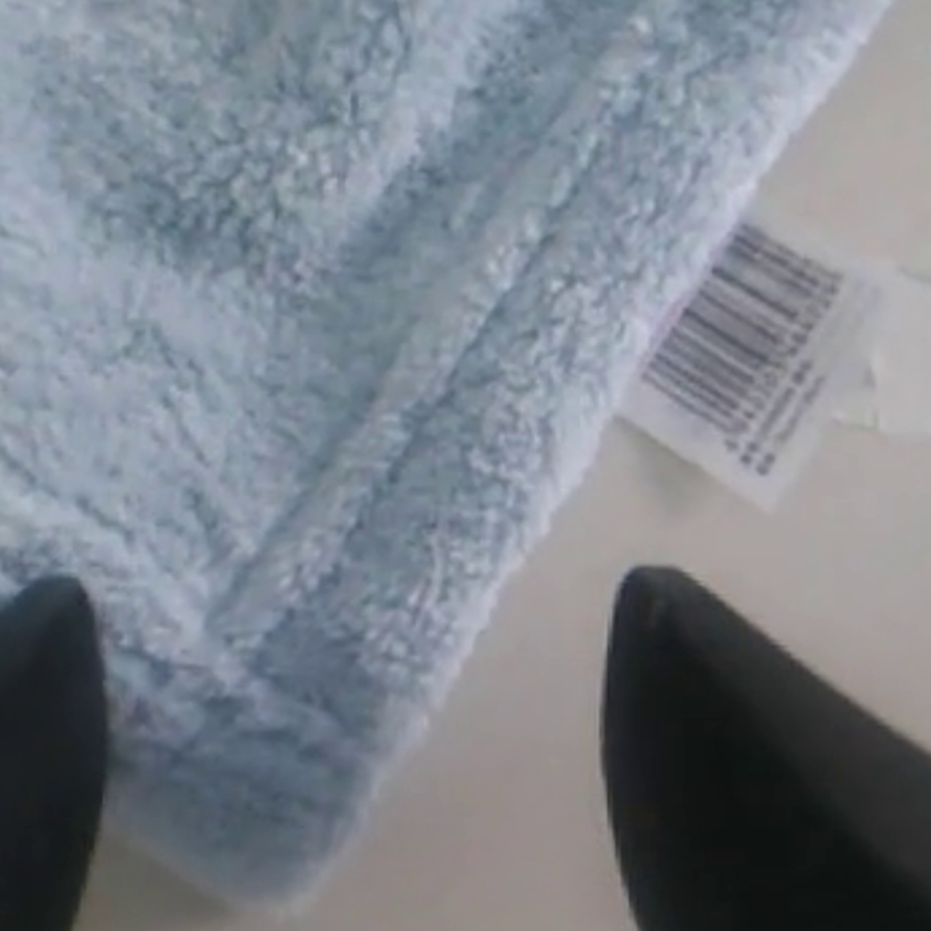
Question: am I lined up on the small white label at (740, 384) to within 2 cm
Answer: Nope.

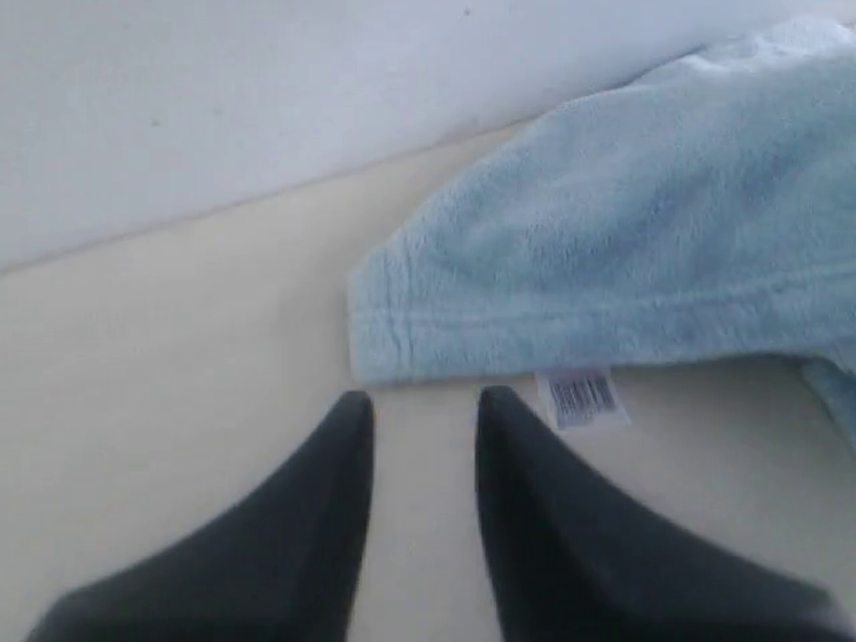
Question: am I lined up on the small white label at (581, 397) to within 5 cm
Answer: Nope.

